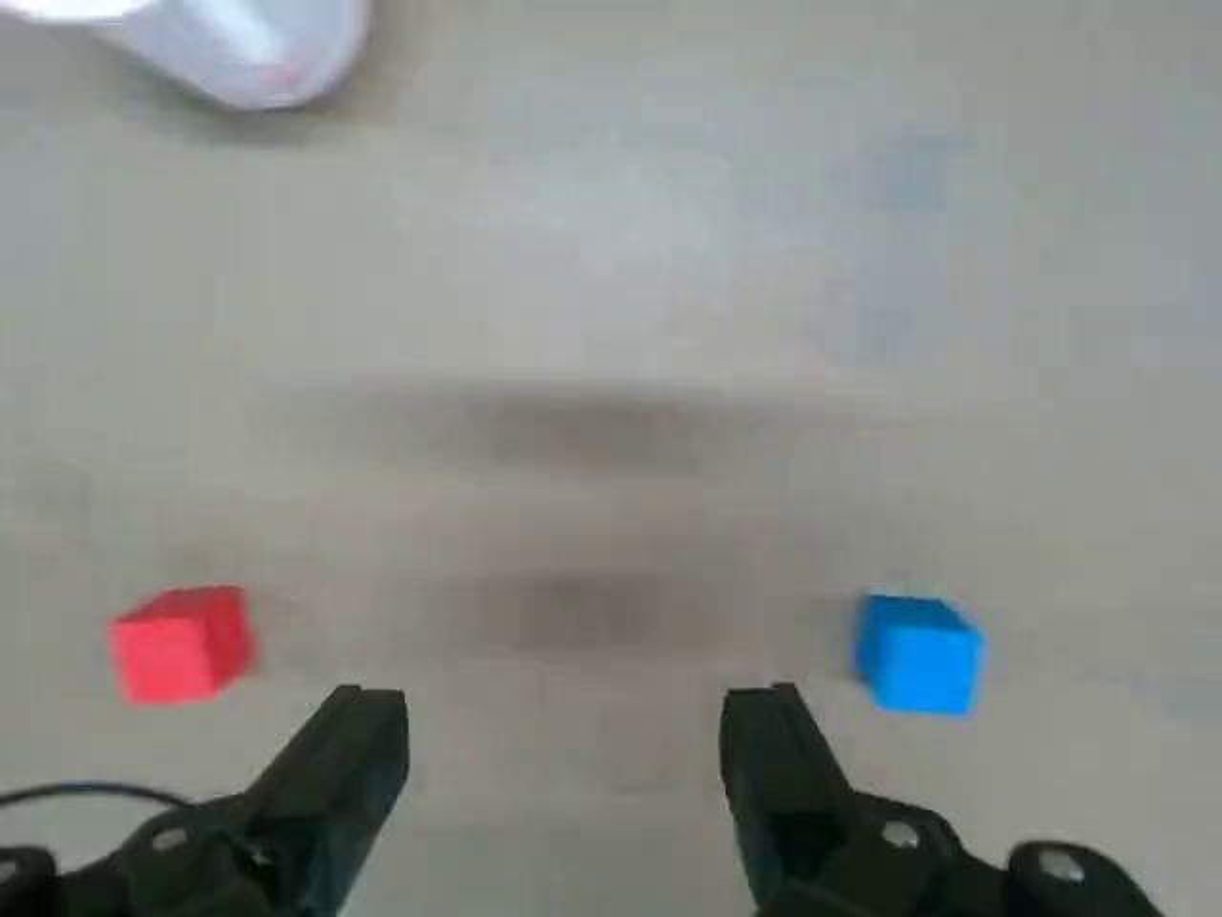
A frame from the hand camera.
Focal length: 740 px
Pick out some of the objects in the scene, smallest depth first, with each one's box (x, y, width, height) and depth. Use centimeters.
- blue cube: [855, 594, 128, 120]; 28.1 cm
- red cube: [111, 586, 141, 117]; 28.2 cm

